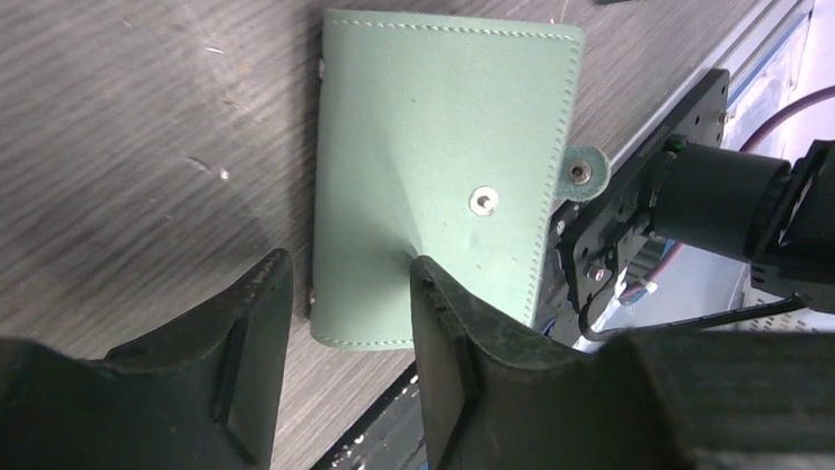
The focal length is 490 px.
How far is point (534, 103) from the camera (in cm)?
14.2
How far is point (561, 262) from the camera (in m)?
0.278
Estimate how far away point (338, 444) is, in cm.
20.5
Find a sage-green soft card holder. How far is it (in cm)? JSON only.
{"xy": [447, 89], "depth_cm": 13.6}
